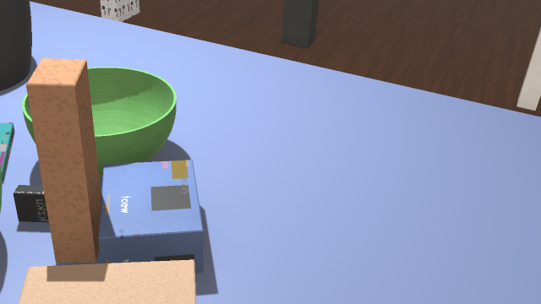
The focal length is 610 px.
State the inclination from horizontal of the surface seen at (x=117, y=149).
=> 83°
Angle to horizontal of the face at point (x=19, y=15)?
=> 88°
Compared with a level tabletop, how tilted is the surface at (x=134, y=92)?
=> 75°
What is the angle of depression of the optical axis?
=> 32°
